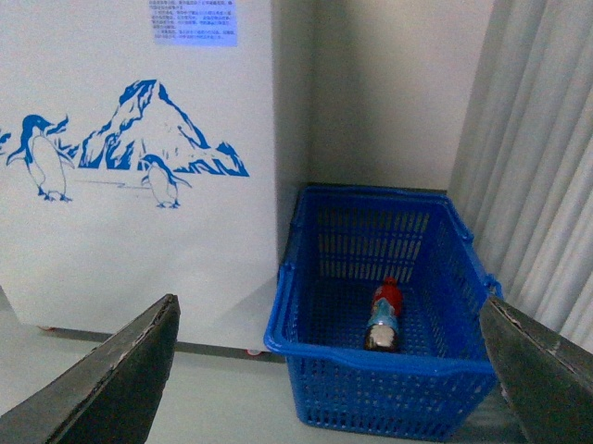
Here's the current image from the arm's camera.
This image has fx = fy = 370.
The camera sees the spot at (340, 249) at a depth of 0.867 m.
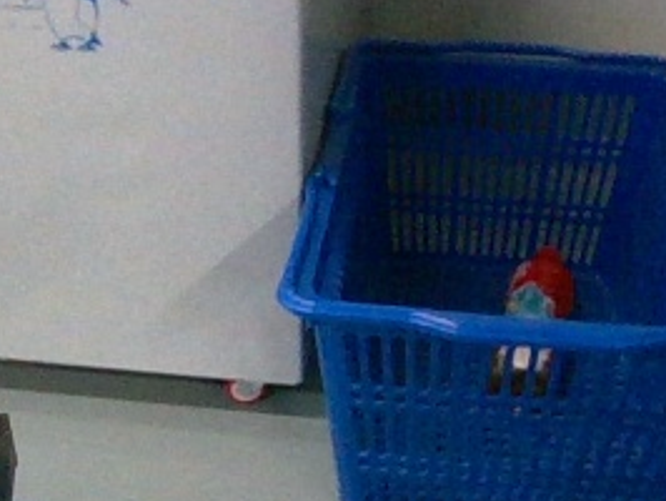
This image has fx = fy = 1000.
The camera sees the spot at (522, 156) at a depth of 1.025 m.
